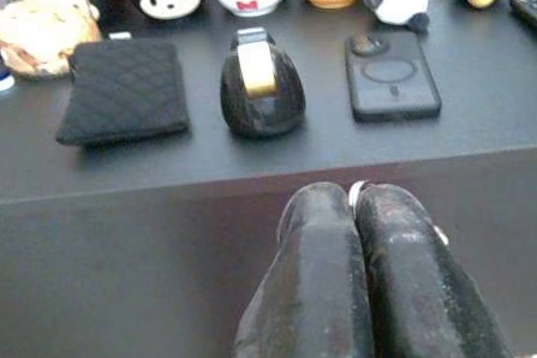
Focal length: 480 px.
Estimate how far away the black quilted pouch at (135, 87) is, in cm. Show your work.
Real size ≈ 9.8 cm
Opposite edges: (69, 98), (183, 80)
Size in the image = √((183 - 69)² + (98 - 80)²) = 115 px
Distance = focal length · real size / size in the image = 480 · 9.8 / 115 = 40.9 cm
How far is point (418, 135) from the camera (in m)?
0.377
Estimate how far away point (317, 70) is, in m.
0.469
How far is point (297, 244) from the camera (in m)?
0.067
